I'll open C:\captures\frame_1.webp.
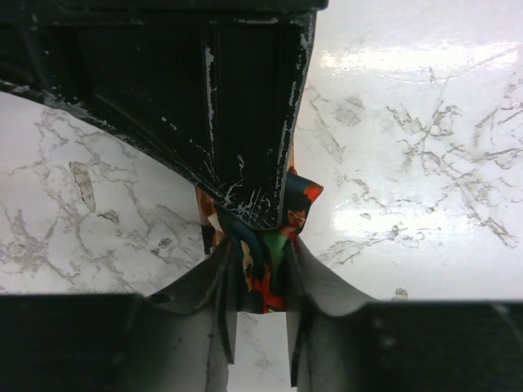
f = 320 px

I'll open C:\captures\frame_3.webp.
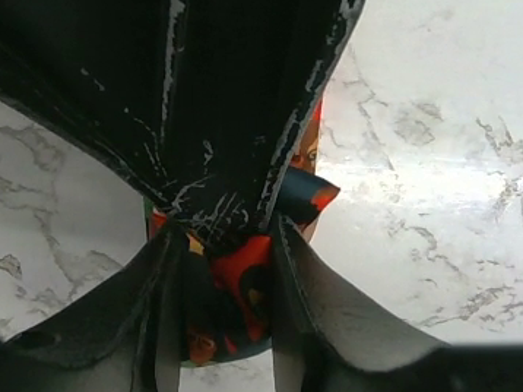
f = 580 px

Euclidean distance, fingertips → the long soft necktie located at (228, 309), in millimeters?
22 millimetres
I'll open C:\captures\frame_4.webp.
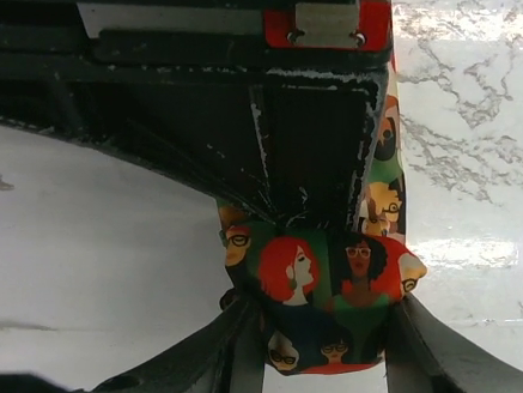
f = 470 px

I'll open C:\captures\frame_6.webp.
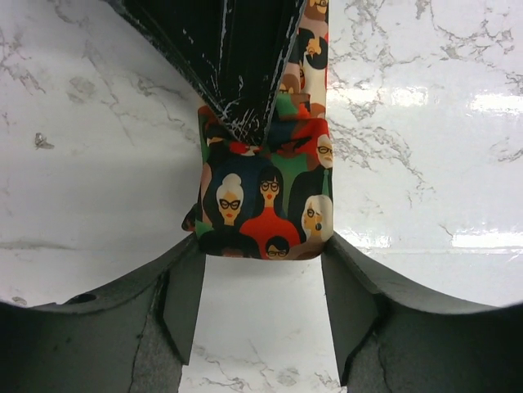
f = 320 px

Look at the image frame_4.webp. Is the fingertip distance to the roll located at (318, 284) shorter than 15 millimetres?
No
